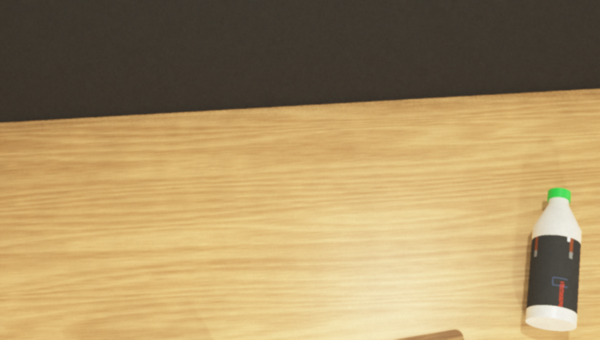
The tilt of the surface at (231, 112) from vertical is 87 degrees.
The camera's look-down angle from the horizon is 67 degrees.
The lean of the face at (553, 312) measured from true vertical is 78 degrees.
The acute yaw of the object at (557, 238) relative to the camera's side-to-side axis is 79 degrees.
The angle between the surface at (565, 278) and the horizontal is 12 degrees.
